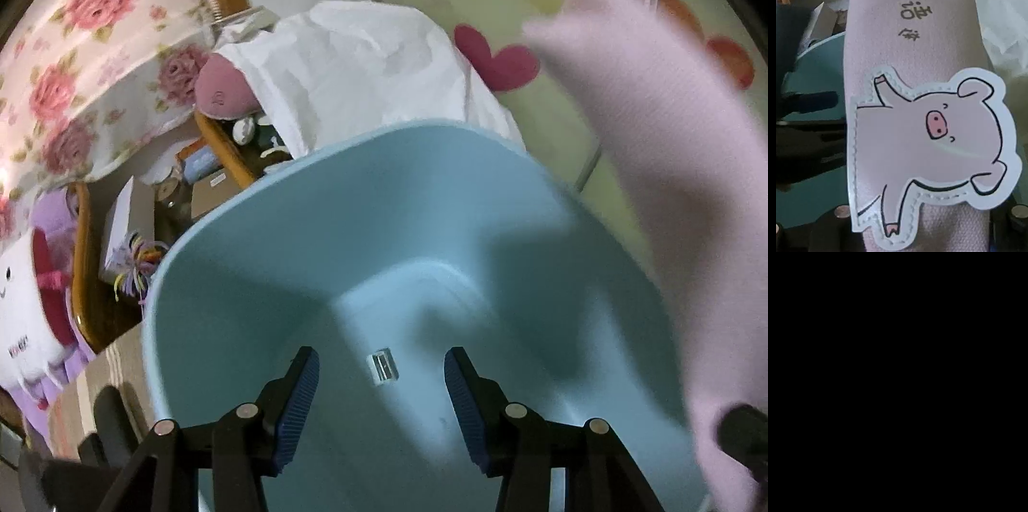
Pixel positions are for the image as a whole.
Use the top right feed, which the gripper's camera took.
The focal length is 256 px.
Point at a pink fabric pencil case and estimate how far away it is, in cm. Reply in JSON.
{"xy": [912, 24], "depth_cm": 11.4}
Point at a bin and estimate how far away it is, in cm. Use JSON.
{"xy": [821, 57], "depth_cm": 32.8}
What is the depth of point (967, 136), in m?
0.084
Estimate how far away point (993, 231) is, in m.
0.075
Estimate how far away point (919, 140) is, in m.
0.084
